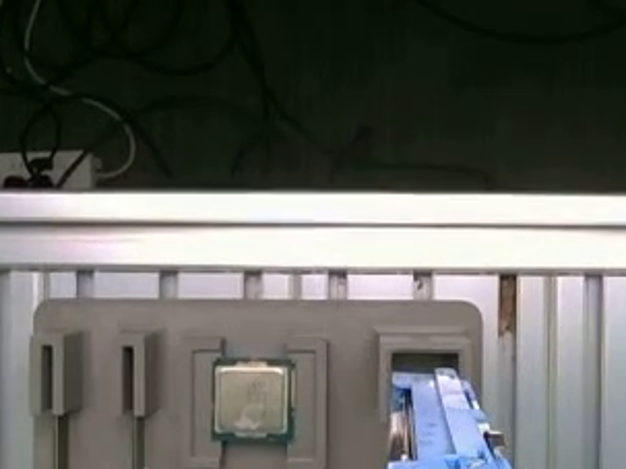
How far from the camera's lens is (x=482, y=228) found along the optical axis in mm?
380

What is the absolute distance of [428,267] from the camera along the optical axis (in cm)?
38.1

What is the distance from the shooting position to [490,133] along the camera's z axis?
3.966 ft

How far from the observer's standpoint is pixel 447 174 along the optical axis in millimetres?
1214

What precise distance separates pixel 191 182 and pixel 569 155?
1.865 feet

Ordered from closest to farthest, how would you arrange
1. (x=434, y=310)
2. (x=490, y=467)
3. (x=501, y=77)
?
(x=490, y=467)
(x=434, y=310)
(x=501, y=77)

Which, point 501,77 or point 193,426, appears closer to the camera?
point 193,426

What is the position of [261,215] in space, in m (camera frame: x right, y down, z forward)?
(-0.024, -0.009, 0.389)

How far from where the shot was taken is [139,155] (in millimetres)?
1260

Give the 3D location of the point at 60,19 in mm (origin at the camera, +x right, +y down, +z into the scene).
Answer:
(-380, -325, 1278)

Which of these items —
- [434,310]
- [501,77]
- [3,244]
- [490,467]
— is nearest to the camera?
[490,467]

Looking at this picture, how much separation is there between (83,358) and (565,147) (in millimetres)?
967

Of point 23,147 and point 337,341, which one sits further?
point 23,147

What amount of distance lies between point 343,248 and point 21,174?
0.981m

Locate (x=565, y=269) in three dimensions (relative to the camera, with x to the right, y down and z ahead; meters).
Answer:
(0.119, 0.017, 0.376)

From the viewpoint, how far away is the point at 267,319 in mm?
379

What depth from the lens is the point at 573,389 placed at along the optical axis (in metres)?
0.374

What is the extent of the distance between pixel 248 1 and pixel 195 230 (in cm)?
92.1

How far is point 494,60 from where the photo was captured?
3.966 feet

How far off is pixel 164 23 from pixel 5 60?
0.251 meters

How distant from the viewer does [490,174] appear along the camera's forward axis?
1209mm

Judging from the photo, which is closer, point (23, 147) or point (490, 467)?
point (490, 467)

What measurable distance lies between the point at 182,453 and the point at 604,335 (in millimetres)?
202
